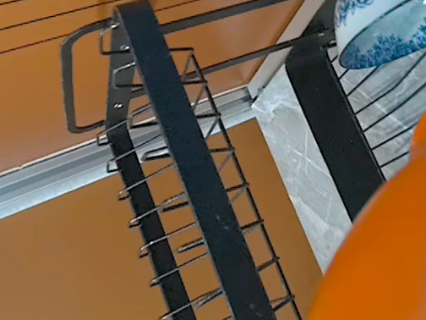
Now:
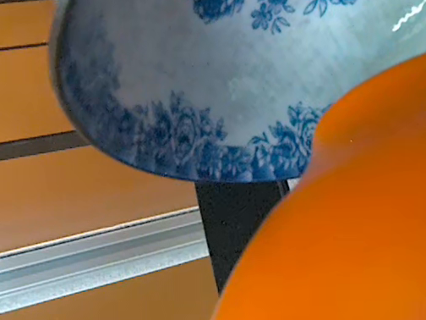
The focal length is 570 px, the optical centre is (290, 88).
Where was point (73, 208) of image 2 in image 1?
hidden
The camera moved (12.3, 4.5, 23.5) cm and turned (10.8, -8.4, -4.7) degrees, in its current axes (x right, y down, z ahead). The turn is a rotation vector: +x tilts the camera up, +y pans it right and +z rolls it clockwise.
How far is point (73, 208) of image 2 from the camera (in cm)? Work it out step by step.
Same point in image 1: hidden, so can't triangulate
Depth by eye ~ 51.8 cm
